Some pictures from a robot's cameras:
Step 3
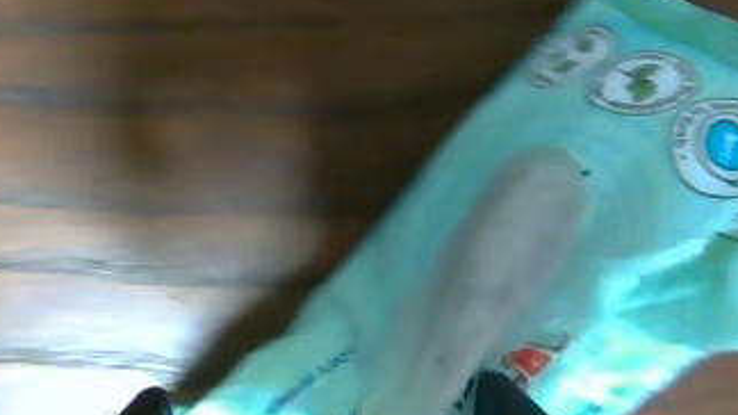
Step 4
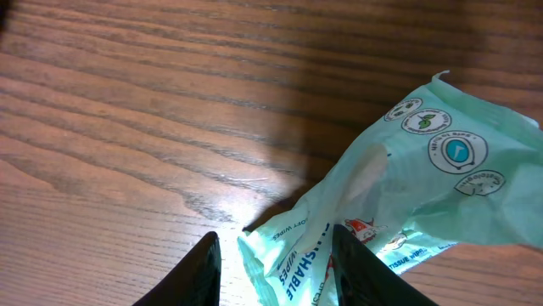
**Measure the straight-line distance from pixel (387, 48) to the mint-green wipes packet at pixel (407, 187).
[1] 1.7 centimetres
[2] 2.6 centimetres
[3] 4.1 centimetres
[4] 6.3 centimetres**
4

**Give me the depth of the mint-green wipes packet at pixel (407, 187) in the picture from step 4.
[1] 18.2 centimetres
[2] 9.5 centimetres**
2

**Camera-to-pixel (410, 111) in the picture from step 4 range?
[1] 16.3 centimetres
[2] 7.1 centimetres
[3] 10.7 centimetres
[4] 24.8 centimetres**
3

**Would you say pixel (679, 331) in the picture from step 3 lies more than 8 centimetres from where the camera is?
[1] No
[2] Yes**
2

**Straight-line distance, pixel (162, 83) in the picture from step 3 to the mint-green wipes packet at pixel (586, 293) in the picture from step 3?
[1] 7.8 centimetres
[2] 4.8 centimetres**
1

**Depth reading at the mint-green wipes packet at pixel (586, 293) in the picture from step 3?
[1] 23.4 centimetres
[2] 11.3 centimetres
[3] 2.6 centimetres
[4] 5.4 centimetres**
2

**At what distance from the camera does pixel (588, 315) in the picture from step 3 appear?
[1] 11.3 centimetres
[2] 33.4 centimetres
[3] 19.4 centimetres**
1

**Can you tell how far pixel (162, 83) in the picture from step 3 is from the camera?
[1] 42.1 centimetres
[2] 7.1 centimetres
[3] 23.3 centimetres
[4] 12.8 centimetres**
4

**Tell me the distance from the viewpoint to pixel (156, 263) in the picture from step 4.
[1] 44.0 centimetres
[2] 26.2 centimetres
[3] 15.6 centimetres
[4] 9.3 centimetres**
3

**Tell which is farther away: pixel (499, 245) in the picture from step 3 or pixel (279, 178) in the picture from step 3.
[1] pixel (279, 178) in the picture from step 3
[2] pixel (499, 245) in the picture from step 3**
1

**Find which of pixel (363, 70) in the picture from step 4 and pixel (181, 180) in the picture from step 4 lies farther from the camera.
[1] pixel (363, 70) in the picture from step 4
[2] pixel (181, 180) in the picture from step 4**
2

